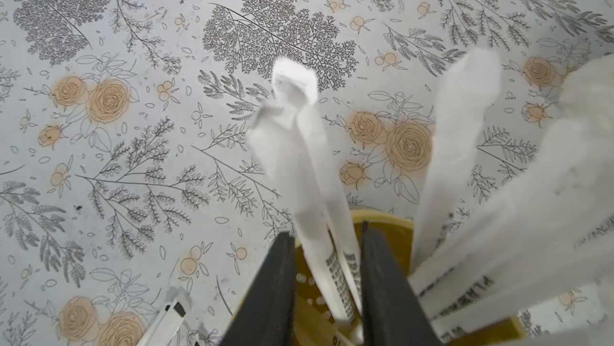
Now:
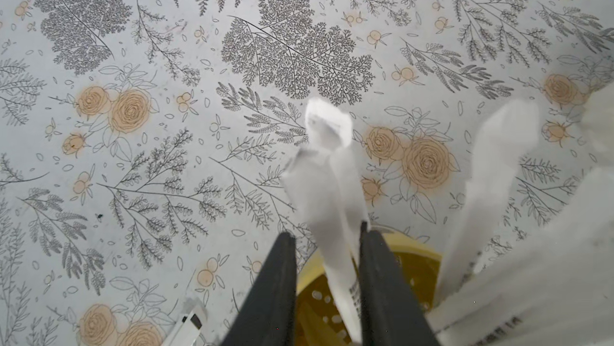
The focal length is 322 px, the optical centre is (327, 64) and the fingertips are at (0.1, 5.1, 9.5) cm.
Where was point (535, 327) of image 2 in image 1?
[504, 285]
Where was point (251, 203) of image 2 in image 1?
[234, 190]
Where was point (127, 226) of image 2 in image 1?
[107, 217]
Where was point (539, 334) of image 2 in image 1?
[508, 291]
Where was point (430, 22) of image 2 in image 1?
[413, 8]
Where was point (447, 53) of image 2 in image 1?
[430, 38]
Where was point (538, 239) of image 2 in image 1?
[503, 192]
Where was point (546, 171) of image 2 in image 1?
[525, 151]
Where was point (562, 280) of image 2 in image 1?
[526, 231]
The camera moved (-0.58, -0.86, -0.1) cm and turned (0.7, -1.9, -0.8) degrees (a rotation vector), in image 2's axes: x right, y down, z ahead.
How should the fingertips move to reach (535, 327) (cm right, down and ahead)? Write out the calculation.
Same point in image 1: (504, 285)
Lens distortion: small
Without the rotation = (504, 285) rotated by (-0.7, 1.9, 0.8) degrees = (517, 298)
Parallax in y = 298 - 327 = -29 px
Pixels from centre = 298 - 64 = 234 px
Depth = (focal length · move down - pixels from centre · move ahead) / parallax = (322 · (-0.86) - 234 · (-0.1)) / (-29) = (-276.92 - (-23.4)) / (-29) = -253.52 / (-29) = 8.7 cm
Right of the camera ≈ 5.7 cm
Down from the camera ≈ 6.7 cm
Offset = (right, down, depth) - fingertips = (5.7, 6.7, 8.7) - (0.1, 5.1, 9.5) = (5.6, 1.6, -0.8) cm
Between the fingers? no
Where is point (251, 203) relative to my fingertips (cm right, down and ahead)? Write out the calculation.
Same point in image 1: (234, 190)
Lens distortion: small, but non-square pixels can throw off triangulation
Estimated depth ≈ 27.7 cm
Right of the camera ≈ -6.6 cm
Down from the camera ≈ 11.1 cm
Offset = (right, down, depth) - fingertips = (-6.6, 11.1, 27.7) - (0.1, 5.1, 9.5) = (-6.7, 6.0, 18.2) cm
Between the fingers? no
